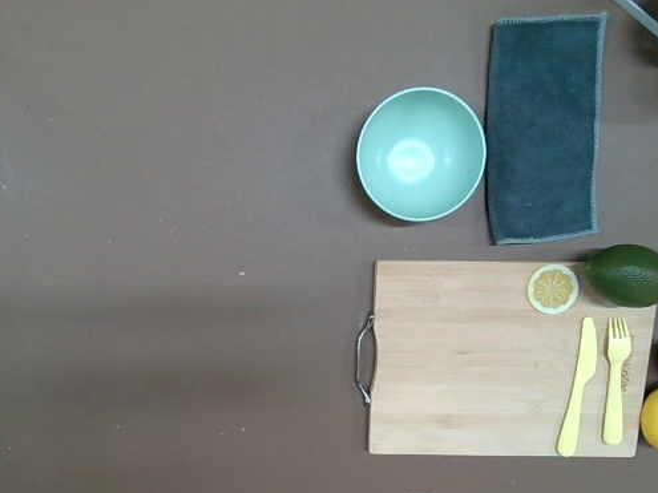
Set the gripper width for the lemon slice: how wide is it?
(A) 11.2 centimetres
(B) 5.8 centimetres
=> B
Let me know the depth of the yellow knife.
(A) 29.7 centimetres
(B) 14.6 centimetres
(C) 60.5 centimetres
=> C
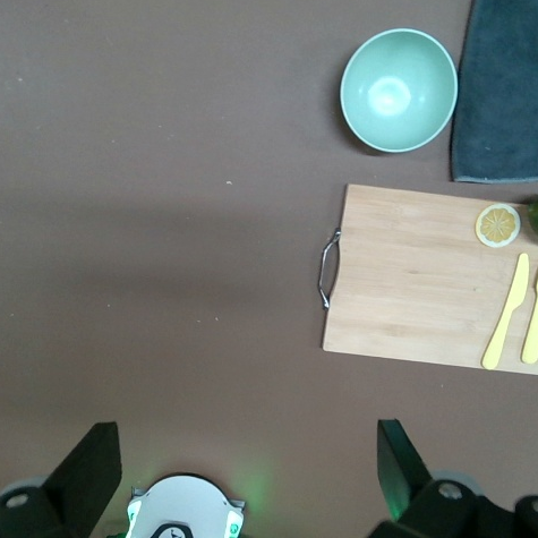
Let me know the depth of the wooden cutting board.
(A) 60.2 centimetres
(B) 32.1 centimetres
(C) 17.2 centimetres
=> A
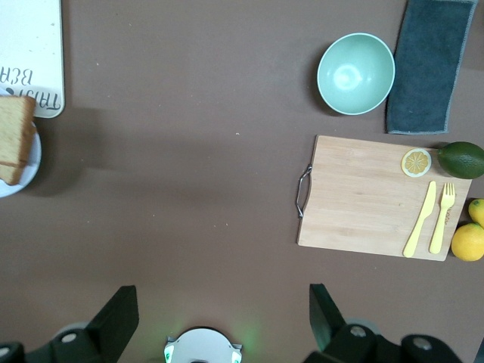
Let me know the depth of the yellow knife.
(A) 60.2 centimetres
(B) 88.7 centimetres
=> A
